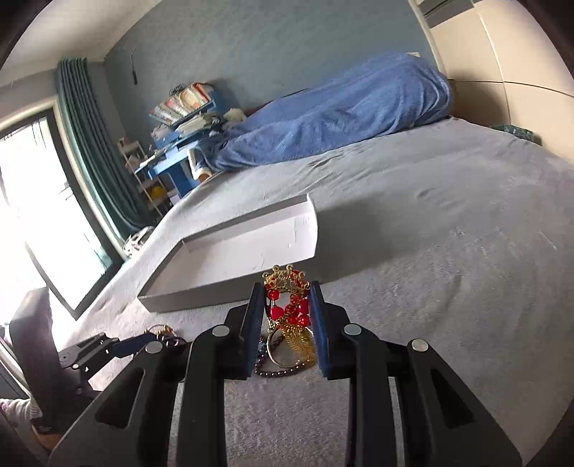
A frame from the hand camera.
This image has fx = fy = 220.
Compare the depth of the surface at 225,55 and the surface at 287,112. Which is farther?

the surface at 225,55

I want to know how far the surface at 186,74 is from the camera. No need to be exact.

5 ft

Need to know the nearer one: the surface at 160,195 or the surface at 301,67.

the surface at 301,67

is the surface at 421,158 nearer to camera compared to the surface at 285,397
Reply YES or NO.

NO

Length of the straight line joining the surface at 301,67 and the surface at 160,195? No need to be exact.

6 ft

